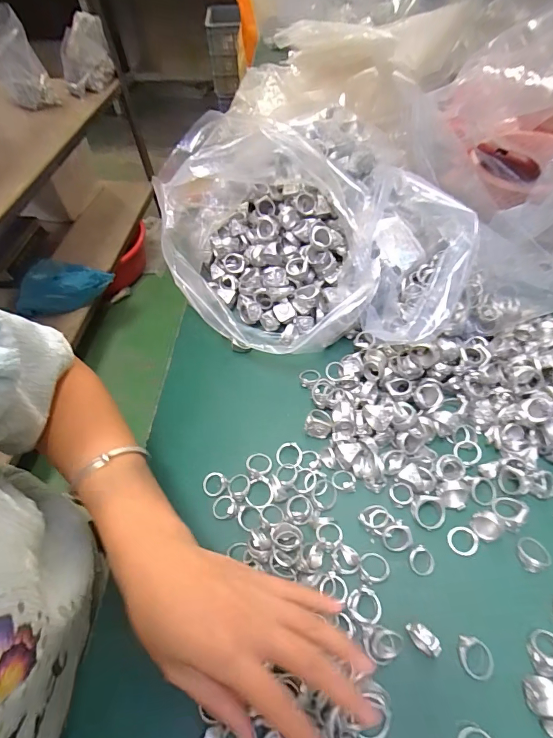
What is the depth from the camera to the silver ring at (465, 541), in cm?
32.6
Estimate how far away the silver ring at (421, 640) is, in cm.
28.2
